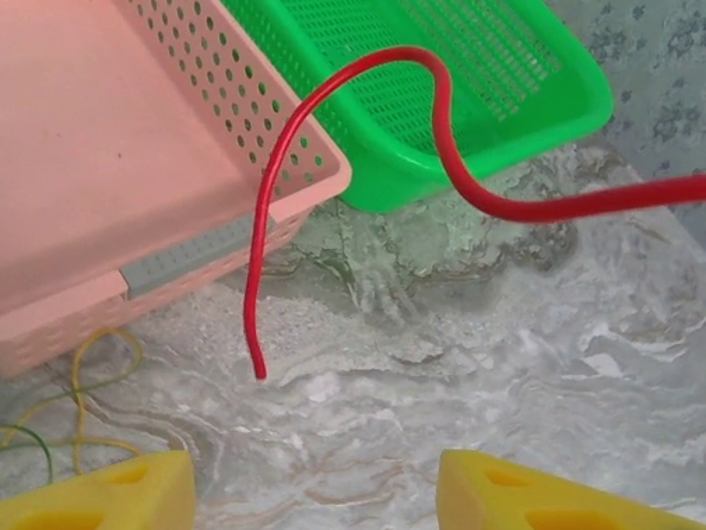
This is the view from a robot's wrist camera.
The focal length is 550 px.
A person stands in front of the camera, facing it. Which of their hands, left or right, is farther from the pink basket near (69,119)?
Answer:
left
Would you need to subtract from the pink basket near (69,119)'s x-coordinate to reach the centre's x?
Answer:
no
